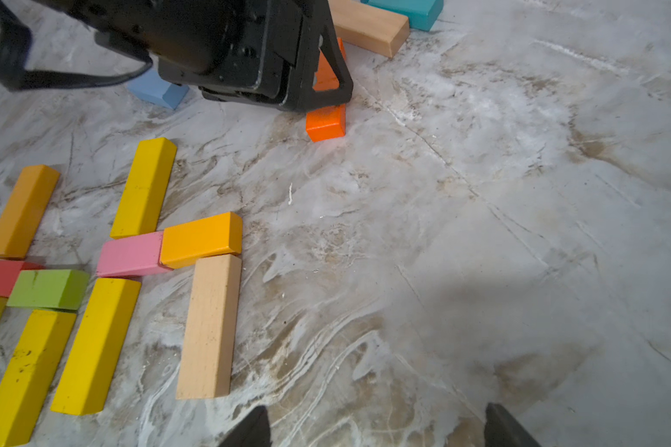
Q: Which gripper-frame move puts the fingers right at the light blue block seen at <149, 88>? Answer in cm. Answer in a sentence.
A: Go 23.3 centimeters to the left, 9.7 centimeters up and 26.6 centimeters forward.
